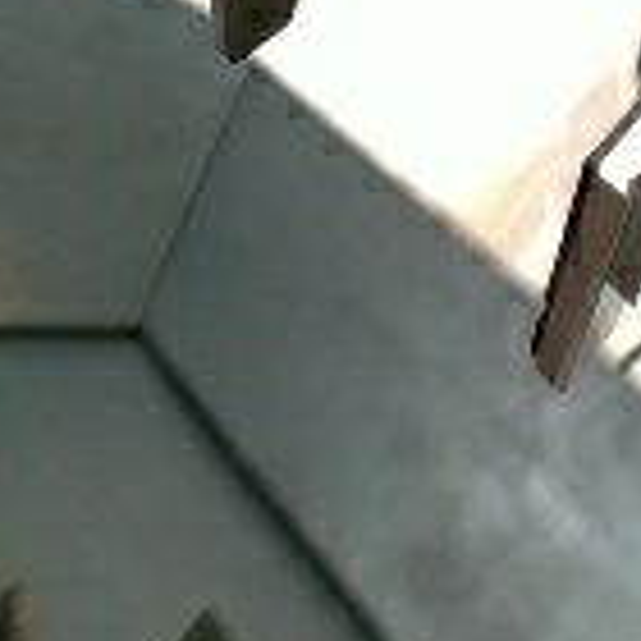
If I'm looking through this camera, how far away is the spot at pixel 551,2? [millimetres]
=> 594 millimetres
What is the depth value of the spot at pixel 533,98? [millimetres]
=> 594 millimetres
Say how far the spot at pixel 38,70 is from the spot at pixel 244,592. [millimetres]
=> 276 millimetres
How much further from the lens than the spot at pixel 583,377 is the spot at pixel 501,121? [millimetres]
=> 156 millimetres
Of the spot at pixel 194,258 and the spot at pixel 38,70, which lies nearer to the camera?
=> The spot at pixel 38,70
